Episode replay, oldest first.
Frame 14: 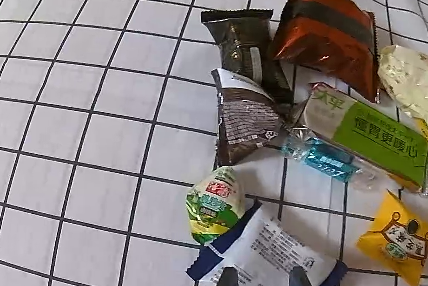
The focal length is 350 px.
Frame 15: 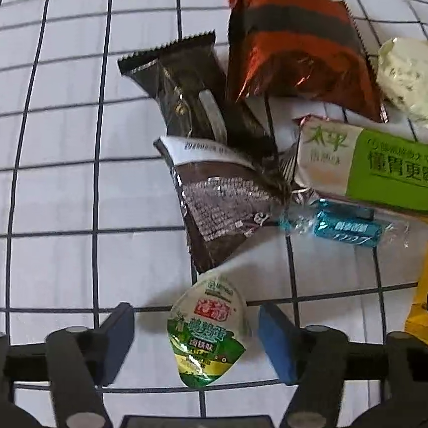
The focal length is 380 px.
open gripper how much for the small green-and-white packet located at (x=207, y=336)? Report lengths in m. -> 0.038 metres
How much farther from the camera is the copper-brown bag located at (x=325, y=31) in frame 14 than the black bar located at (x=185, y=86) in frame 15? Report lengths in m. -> 0.049 metres
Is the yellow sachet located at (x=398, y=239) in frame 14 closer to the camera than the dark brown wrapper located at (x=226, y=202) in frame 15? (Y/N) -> N
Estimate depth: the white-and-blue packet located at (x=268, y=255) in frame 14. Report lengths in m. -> 0.211 metres
